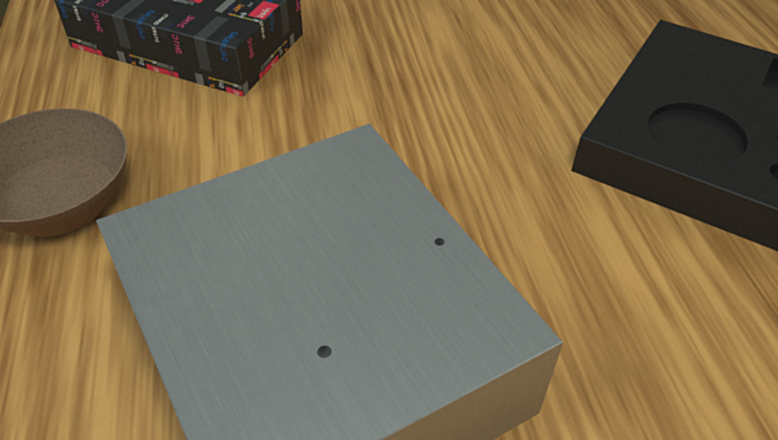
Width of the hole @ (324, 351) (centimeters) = 0.5
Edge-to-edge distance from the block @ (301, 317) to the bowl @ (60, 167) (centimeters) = 4.0
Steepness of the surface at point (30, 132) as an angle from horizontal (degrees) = 63
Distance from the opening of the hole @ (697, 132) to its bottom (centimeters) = 0.5
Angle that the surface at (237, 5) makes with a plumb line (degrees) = 90
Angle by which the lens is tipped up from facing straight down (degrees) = 43
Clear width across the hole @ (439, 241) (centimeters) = 0.4
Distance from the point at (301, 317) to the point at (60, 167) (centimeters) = 20.3
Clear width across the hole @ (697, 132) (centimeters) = 5.2
